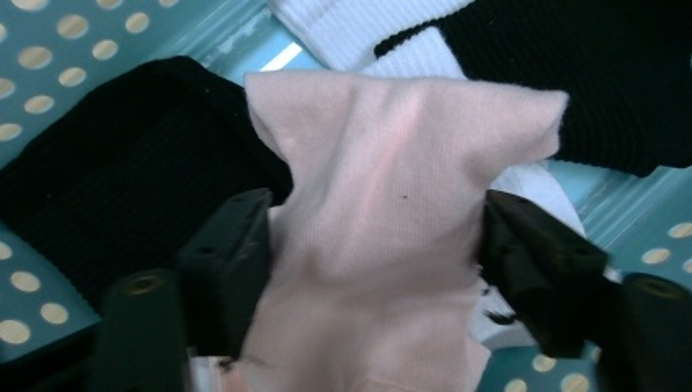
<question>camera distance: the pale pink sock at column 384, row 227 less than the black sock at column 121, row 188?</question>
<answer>Yes.</answer>
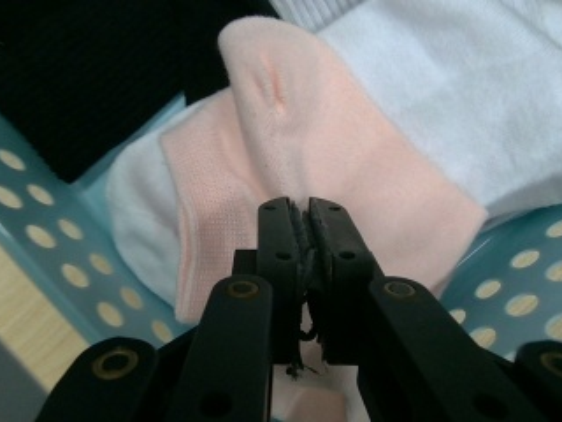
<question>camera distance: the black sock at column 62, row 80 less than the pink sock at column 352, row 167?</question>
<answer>No.</answer>
